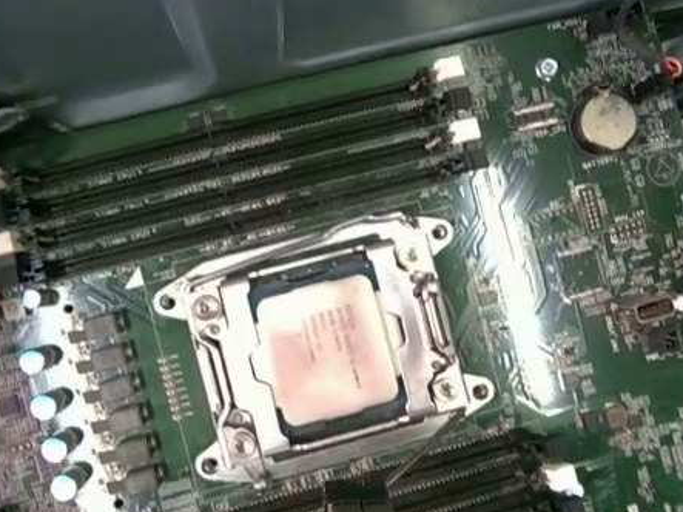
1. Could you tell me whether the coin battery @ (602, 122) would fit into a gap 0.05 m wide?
yes
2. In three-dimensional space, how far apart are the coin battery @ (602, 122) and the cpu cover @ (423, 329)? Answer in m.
About 0.094 m apart.
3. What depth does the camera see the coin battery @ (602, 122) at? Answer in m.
Estimated at 0.209 m.
